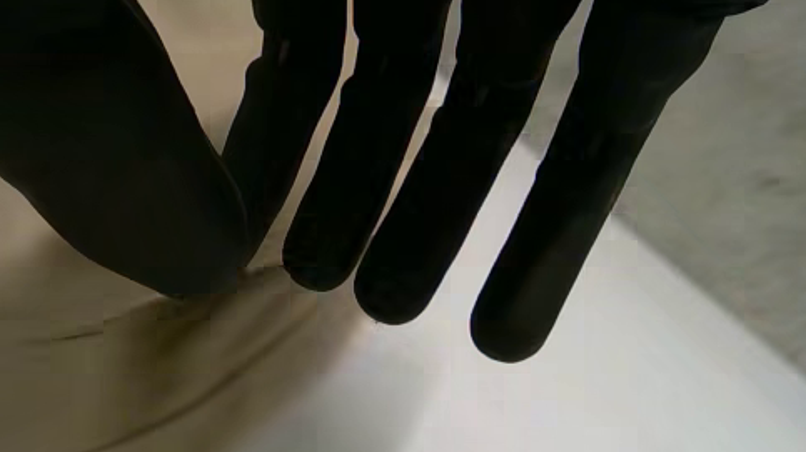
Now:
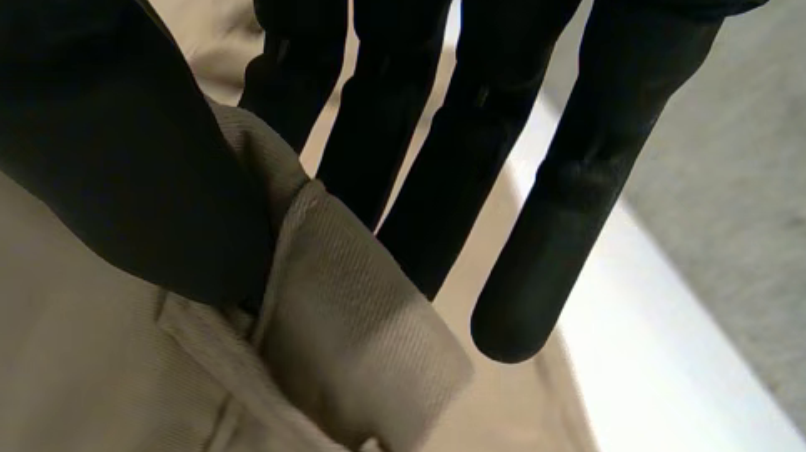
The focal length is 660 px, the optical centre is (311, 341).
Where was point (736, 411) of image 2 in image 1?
[768, 388]
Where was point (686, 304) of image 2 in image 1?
[681, 287]
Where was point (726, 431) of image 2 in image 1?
[769, 411]
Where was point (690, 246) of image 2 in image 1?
[668, 228]
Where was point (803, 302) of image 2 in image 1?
[800, 262]
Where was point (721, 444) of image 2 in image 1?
[771, 426]
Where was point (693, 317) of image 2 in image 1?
[692, 300]
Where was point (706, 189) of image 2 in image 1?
[671, 166]
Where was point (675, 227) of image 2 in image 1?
[648, 212]
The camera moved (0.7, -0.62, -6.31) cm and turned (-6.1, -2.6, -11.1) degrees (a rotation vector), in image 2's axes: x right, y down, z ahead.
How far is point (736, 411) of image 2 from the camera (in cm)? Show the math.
Same point in image 1: (768, 388)
Lens distortion: small
Corrected for the turn = (768, 388) rotated by (6.1, 2.6, 11.1) degrees = (798, 411)
Parallax in x = 798 - 736 = 62 px
Pixels from centre = 798 - 311 = 487 px
Depth = (focal length * move right - pixels from centre * move ahead) / parallax = (660 * 0.7 - 487 * (-6.31)) / 62 = (462 - (-3072.97)) / 62 = 3534.97 / 62 = 57.0 cm
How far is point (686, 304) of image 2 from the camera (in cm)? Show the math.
Same point in image 1: (681, 287)
Lens distortion: small
Corrected for the turn = (681, 287) rotated by (6.1, 2.6, 11.1) degrees = (735, 292)
Parallax in x = 735 - 686 = 49 px
Pixels from centre = 735 - 311 = 424 px
Depth = (focal length * move right - pixels from centre * move ahead) / parallax = (660 * 0.7 - 424 * (-6.31)) / 49 = (462 - (-2675.44)) / 49 = 3137.44 / 49 = 64.0 cm
